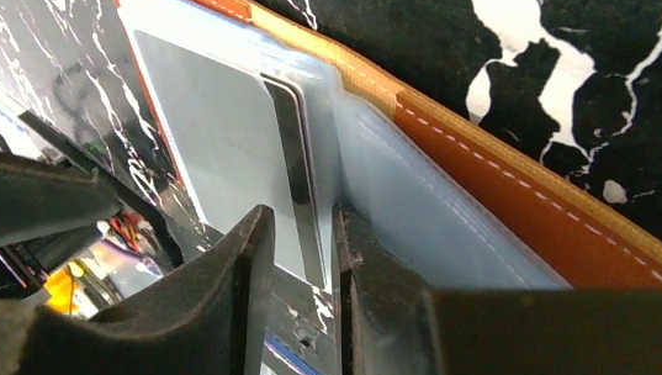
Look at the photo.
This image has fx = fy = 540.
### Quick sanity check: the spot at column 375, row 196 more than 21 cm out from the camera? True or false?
false

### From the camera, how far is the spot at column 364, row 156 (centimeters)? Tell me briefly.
Around 11.5 cm.

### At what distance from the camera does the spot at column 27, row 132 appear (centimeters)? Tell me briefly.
Depth: 43.4 cm.

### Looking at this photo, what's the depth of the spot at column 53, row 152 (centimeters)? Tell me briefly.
40.5 cm or so.

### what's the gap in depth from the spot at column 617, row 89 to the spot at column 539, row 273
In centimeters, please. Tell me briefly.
2.1 cm farther.

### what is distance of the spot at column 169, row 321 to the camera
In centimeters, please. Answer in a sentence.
The spot at column 169, row 321 sits about 7.1 cm away.

